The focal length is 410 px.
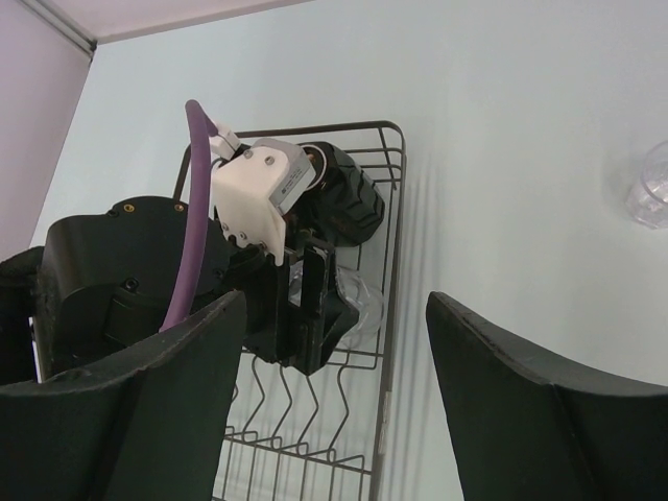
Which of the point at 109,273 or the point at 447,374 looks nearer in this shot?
the point at 447,374

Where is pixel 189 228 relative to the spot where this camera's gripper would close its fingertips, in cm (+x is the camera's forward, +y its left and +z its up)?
(2.2, 6.1, 2.7)

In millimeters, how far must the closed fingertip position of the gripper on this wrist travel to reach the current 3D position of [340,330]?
192

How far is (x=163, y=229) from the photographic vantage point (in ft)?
0.59

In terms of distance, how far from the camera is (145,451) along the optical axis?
0.07m

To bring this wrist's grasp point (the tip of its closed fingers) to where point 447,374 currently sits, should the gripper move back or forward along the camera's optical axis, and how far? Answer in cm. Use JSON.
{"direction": "back", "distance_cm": 2.7}

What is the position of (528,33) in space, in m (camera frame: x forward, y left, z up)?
(0.468, -0.220, 0.254)

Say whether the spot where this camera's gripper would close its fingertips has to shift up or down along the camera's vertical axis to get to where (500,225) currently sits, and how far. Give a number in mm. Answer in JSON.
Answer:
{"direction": "up", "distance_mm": 45}

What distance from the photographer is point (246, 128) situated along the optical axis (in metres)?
0.58

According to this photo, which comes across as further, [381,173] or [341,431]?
[381,173]

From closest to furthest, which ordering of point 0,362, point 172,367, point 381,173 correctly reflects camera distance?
point 172,367 < point 0,362 < point 381,173

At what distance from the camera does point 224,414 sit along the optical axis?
0.12 meters

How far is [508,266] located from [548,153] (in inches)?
5.01

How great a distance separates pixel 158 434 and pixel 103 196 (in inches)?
26.62

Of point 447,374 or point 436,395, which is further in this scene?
point 436,395

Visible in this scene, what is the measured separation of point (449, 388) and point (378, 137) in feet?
1.37

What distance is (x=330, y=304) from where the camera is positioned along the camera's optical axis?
0.30 metres

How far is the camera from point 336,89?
0.54 meters

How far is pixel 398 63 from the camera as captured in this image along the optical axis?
1.708 ft

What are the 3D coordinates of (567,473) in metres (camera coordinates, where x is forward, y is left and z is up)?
(0.062, -0.035, -0.034)

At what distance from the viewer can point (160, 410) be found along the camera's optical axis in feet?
0.26

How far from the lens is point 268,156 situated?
0.809 ft

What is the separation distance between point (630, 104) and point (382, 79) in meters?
0.27

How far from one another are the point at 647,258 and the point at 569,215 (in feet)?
0.24

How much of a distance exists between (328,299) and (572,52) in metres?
0.39

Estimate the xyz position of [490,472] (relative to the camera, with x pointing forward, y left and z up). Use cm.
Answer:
(8.8, -3.3, -4.8)

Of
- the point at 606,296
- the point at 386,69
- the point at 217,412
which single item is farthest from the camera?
the point at 386,69
